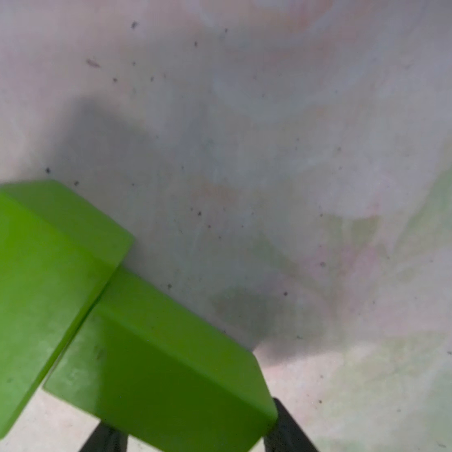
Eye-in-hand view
<question>What's the left/right, up/down, in/out move that gets the jaws onto the green brick at [14, 304]? Measure in centimetres.</question>
<answer>4.2 cm to the left / 4.7 cm up / 1.0 cm back.</answer>
